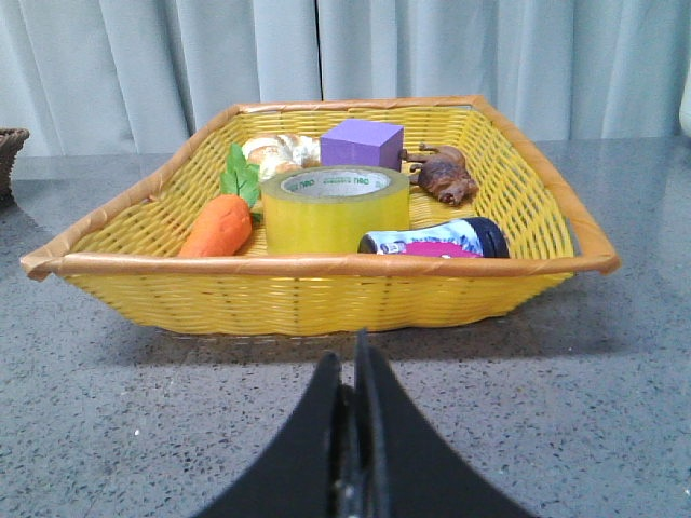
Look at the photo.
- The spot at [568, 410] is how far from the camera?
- 24.1 centimetres
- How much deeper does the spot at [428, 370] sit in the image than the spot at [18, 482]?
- 5.3 centimetres
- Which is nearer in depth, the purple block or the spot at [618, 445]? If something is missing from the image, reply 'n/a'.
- The spot at [618, 445]
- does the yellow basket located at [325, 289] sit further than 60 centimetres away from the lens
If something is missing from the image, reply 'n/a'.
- Nope
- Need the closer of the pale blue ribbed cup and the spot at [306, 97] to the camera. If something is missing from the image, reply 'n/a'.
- n/a
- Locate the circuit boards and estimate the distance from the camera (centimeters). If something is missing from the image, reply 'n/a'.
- n/a
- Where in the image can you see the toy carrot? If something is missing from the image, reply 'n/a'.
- [221, 221]
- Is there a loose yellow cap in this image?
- Nope
